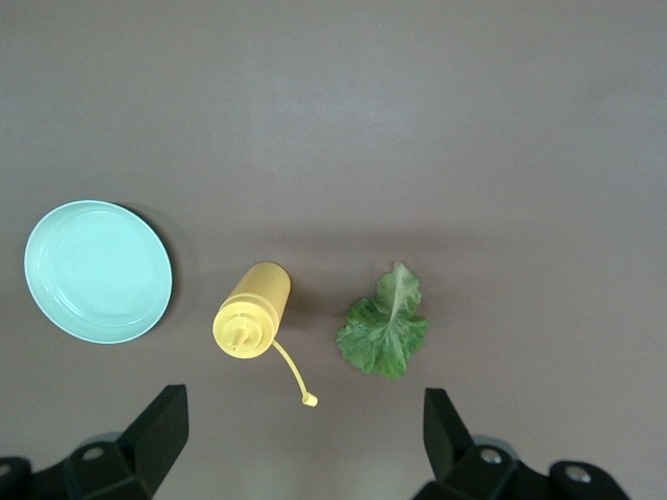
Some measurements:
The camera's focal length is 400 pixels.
How much reach is still needed along the approach axis to get level with the lettuce, in m? Use a full sentence.
The forward distance from the fingertips along the approach axis to the lettuce is 0.386 metres.
how far till the fingertips are even with the bottle
(in m) Use a full sentence.
The axial distance from the jaws to the bottle is 0.226 metres.
Am I to the right of the lettuce, meaning I should slide left? (yes/no)
No
left/right distance from the fingertips to the bottle
(in m) Use a full sentence.
Measured sideways from the fingers, the position of the bottle is 0.074 metres left.
